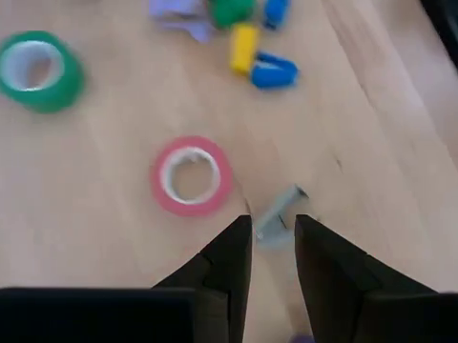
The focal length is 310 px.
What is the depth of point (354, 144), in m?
0.271
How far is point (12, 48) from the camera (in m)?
0.241
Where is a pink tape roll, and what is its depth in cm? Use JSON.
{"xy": [188, 148], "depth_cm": 23.8}
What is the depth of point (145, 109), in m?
0.264
